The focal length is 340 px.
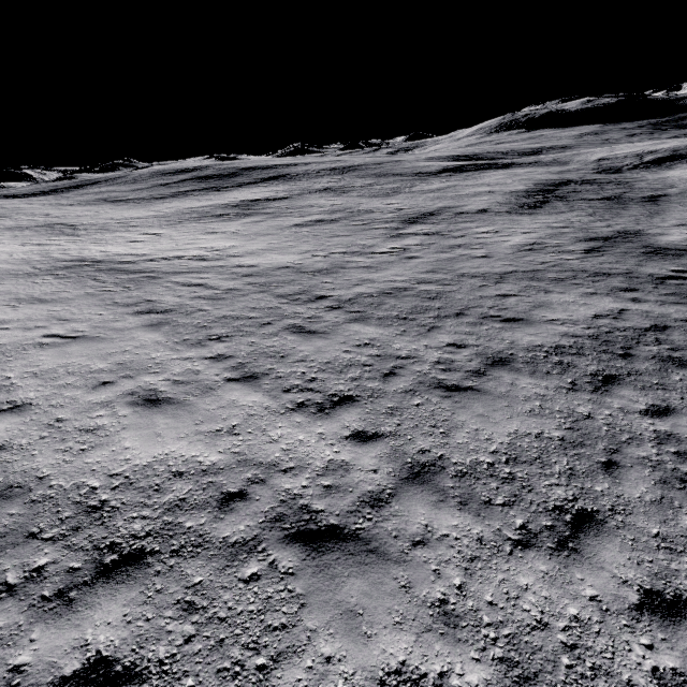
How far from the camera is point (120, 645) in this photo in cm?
333

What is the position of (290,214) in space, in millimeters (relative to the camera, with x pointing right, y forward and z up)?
(-4679, 30250, 11391)

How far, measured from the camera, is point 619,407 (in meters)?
6.75

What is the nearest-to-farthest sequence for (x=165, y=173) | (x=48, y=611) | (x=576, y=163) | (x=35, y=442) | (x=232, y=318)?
1. (x=48, y=611)
2. (x=35, y=442)
3. (x=232, y=318)
4. (x=576, y=163)
5. (x=165, y=173)

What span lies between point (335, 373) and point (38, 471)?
17.0ft

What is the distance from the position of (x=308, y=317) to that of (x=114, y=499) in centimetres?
681

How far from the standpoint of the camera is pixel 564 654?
3.46 meters

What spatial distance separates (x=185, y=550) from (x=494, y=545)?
3867mm

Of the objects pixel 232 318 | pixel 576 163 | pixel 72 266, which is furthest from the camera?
pixel 576 163

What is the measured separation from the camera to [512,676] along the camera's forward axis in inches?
129

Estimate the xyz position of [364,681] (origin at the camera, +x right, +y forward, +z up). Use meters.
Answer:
(0.20, 3.21, -3.15)

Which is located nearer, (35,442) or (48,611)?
(48,611)

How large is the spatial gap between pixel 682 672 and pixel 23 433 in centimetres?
900

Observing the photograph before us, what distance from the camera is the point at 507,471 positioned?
5.42 m

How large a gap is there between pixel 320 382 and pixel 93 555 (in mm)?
4483

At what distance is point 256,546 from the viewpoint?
425 cm

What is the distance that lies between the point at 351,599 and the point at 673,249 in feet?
64.4

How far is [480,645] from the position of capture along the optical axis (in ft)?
11.4

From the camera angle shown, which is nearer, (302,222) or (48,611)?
(48,611)

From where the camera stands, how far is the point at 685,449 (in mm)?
5824

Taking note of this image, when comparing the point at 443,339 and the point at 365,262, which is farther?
the point at 365,262

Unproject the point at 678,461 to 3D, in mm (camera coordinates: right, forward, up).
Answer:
(5482, 5613, -1921)

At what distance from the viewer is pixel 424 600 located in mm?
3826
